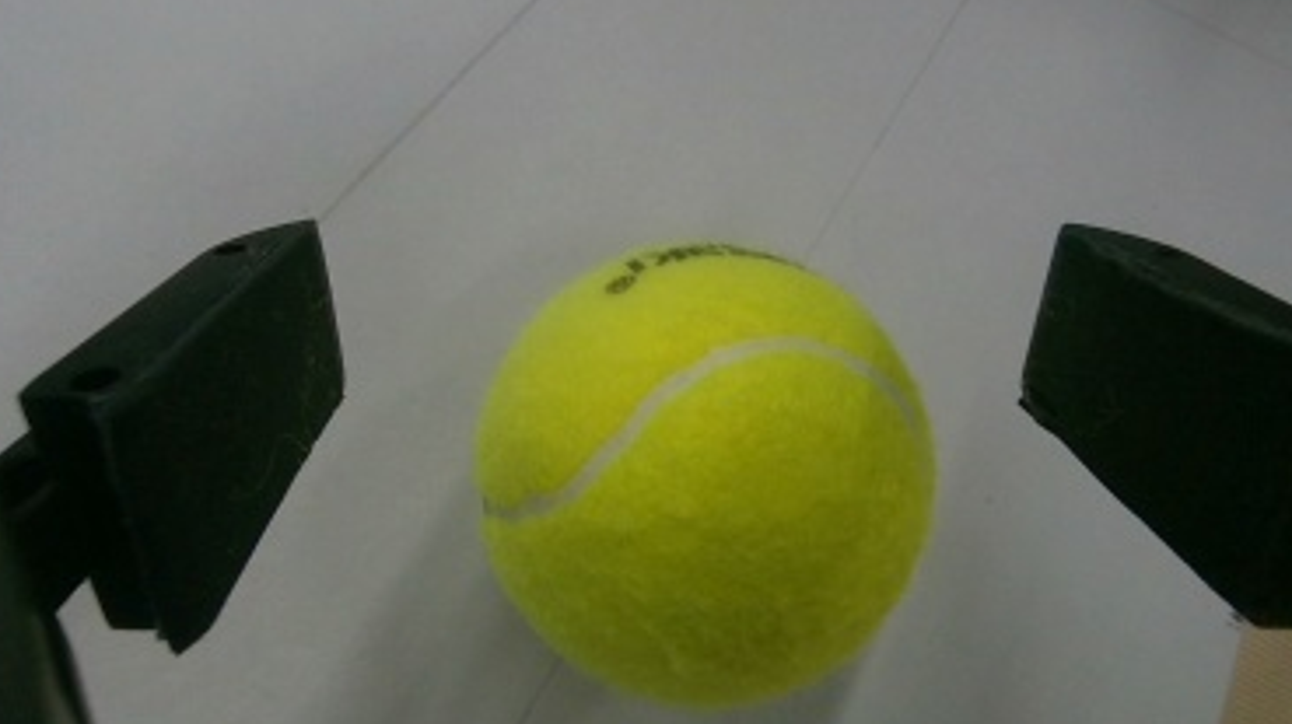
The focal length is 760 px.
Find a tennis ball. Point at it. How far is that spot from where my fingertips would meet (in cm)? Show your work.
Where the fingertips would meet: pixel (667, 289), depth ≈ 10.8 cm
Tennis ball: pixel (702, 473), depth ≈ 8.4 cm
Ahead = object depth − fingertip depth = 8.4 − 10.8 = -2.4 cm
Right of the fingertips ≈ 0.3 cm
Down from the fingertips ≈ 2.1 cm
Total distance = √(ahead² + right² + down²) = √((-2.4)² + 0.3² + 2.1²) = 3.2 cm
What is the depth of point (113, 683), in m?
0.12
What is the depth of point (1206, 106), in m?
0.20
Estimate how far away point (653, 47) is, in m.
0.19
